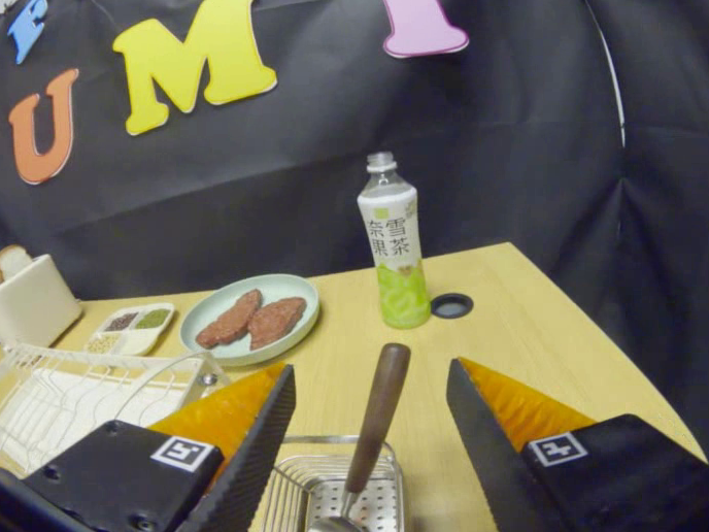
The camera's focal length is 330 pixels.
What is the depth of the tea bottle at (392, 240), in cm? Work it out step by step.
True span ~ 5.3 cm
Endpoints: (369, 244), (419, 237)
Span in the image = sqrt((419 - 369)**2 + (244 - 237)**2) = 50 px
Depth = focal length * true span / span in the image = 330 * 5.3 / 50 = 35.0 cm
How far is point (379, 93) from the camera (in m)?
0.56
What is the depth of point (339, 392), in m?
0.27
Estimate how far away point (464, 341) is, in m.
0.32
